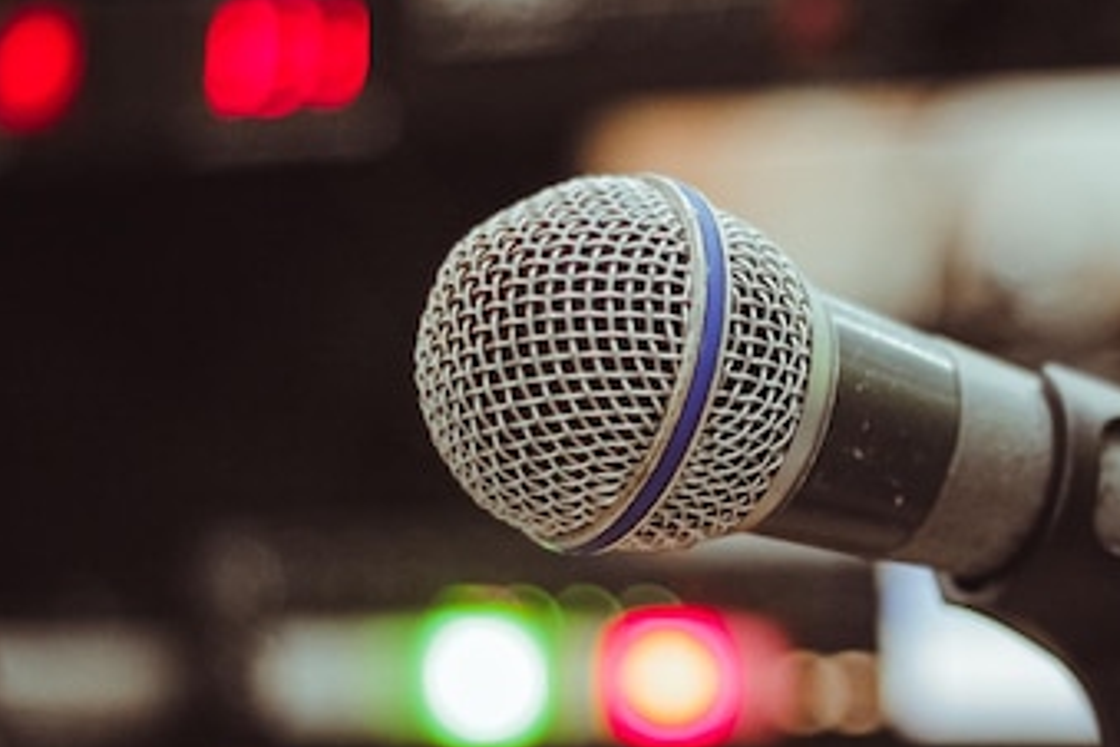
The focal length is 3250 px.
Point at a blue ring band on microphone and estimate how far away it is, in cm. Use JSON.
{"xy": [695, 378], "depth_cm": 41.5}
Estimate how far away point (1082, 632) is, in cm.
47.7
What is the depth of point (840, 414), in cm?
43.3
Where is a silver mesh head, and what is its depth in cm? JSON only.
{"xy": [616, 365], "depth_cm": 41.3}
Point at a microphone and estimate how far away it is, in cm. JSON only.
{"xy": [963, 464], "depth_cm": 44.6}
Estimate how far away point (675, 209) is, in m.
0.422
